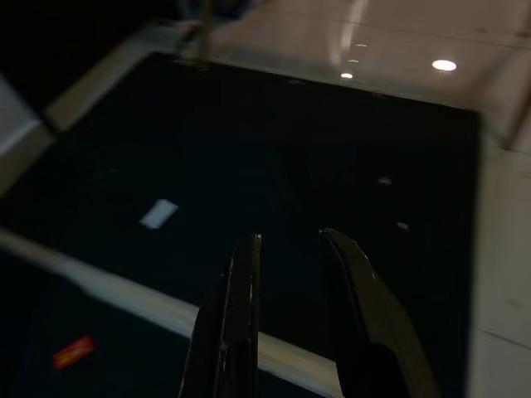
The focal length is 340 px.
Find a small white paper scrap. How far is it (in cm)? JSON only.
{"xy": [155, 217], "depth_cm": 91.9}
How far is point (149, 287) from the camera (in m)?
0.81
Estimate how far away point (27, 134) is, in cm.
105.5
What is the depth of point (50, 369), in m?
0.73
